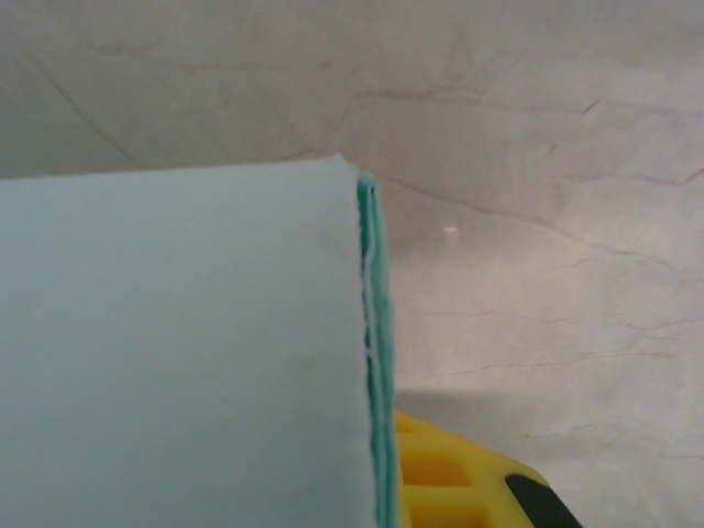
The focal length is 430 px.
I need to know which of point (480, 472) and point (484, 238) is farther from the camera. point (484, 238)
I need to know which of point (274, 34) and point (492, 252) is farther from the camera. point (492, 252)
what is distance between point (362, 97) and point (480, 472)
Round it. 7 centimeters
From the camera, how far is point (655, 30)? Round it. 8 centimeters
